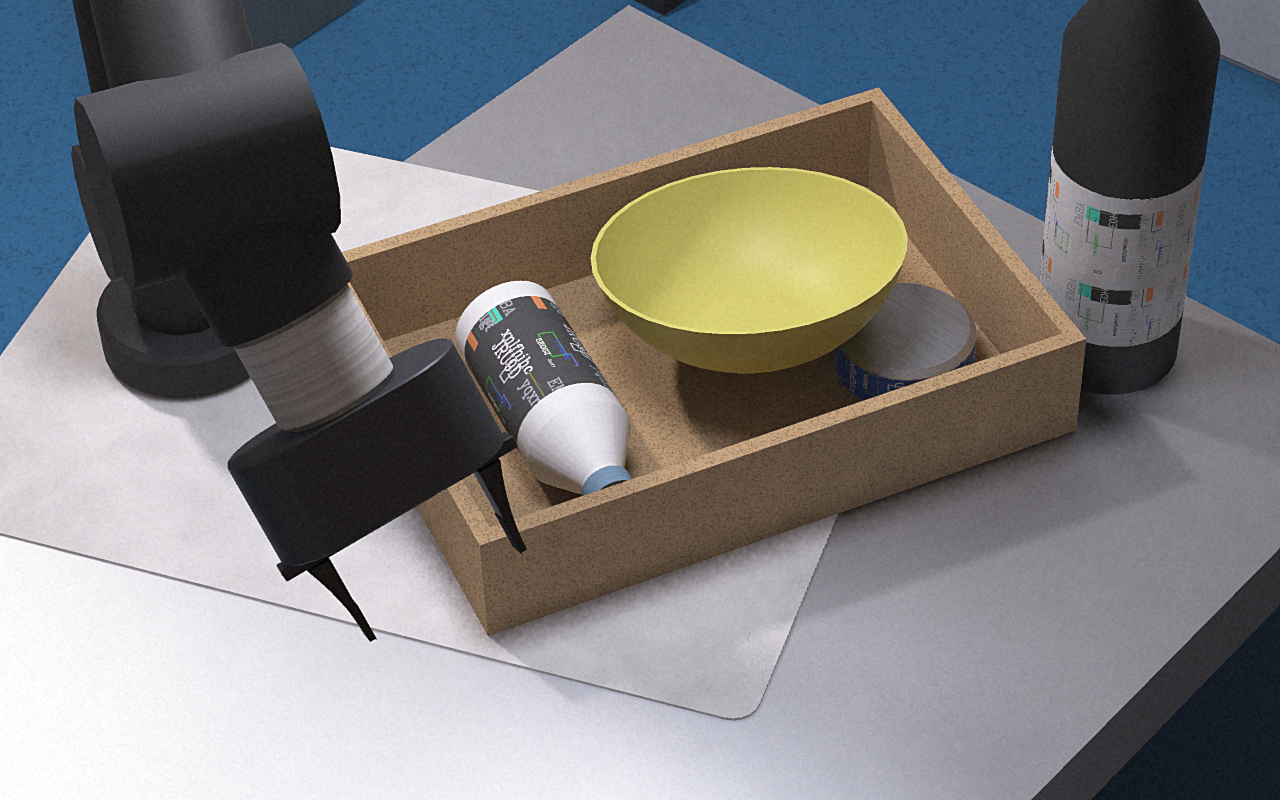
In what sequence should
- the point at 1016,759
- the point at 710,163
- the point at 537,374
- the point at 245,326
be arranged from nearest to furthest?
the point at 245,326 < the point at 1016,759 < the point at 537,374 < the point at 710,163

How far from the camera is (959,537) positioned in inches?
67.45

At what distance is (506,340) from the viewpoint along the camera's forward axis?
1744 mm

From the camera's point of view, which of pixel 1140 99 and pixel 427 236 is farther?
pixel 427 236

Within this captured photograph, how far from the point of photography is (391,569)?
1703 millimetres

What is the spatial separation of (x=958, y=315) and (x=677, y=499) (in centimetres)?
24.1

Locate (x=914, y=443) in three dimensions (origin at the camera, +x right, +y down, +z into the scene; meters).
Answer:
(0.159, 0.025, 1.714)

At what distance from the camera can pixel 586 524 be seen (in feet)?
5.376

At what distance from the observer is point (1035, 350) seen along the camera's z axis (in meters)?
1.712

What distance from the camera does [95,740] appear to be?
1.620 meters

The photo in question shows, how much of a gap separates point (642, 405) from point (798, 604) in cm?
18.3

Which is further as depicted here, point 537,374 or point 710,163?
point 710,163

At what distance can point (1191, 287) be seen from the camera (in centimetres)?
305.2

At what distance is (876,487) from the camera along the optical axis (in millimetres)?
1726

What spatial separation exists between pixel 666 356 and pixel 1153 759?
0.548 metres

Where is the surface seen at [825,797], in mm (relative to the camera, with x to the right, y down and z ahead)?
(99, 212, 1581)

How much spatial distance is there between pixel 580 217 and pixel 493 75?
59.78 inches
